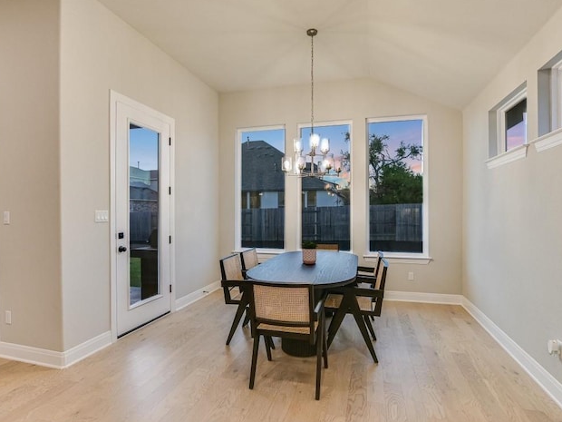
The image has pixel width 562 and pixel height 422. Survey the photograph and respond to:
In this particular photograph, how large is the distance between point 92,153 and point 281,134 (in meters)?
2.80

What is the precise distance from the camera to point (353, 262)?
3.16m

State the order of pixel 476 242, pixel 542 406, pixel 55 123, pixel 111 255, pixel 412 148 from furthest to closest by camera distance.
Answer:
pixel 412 148 → pixel 476 242 → pixel 111 255 → pixel 55 123 → pixel 542 406

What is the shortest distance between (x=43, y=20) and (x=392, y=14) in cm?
298

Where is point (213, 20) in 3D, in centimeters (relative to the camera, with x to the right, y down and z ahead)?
(-68, -193, 318)

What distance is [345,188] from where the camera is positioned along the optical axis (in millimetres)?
4667

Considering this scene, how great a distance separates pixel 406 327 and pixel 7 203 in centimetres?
400

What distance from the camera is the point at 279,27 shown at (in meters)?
3.31

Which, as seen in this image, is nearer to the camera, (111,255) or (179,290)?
(111,255)

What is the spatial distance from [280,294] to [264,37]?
9.40ft

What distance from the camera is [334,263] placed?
311 cm

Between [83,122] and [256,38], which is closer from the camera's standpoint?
[83,122]

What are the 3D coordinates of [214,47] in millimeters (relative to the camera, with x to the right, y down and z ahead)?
(-790, -1935, 3720)

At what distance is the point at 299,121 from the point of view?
15.7ft

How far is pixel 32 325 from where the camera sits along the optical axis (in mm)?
2617

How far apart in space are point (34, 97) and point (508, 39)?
389 cm

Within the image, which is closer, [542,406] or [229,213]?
[542,406]

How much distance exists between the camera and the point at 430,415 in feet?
6.40

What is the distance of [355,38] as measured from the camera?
11.4ft

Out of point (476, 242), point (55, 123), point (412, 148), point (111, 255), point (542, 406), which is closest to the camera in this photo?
point (542, 406)

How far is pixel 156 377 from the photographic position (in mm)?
2384

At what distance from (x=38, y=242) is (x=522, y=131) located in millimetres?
4391

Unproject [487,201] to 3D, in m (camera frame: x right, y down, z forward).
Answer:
(2.21, -0.11, 3.34)
